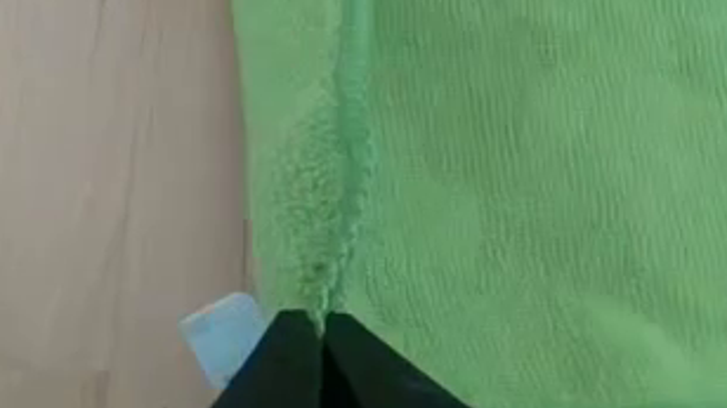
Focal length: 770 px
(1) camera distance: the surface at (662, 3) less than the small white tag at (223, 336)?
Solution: no
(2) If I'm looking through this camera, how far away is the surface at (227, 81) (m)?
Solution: 0.192 m
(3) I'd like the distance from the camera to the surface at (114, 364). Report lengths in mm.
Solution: 166 mm
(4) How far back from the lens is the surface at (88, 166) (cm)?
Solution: 17.9 cm
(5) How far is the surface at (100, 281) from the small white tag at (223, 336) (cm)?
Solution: 3.2 cm
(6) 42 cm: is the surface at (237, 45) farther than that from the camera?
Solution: no
